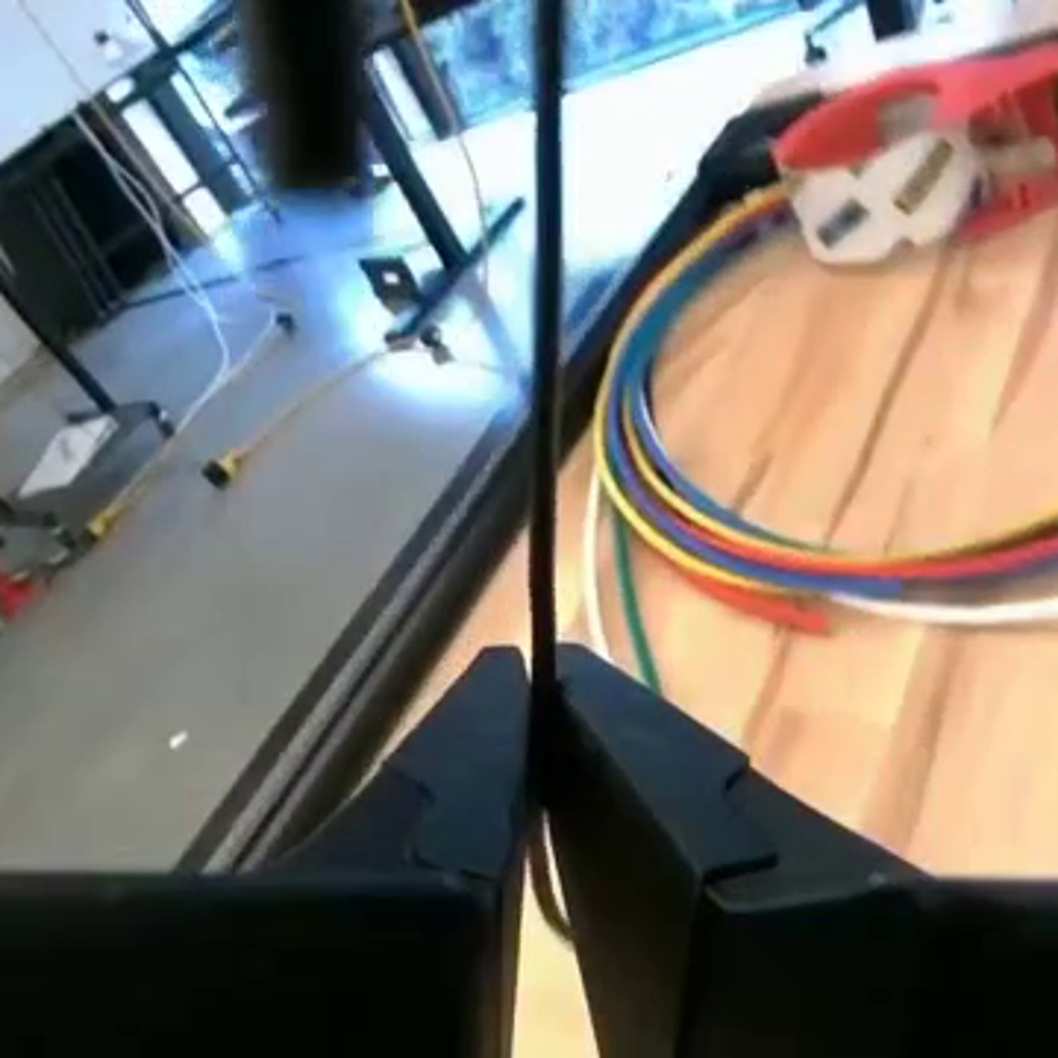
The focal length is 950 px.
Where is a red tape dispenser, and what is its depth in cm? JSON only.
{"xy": [959, 145], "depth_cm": 41.9}
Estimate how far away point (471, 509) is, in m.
0.450
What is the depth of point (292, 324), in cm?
353.4
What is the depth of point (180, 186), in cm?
437.7
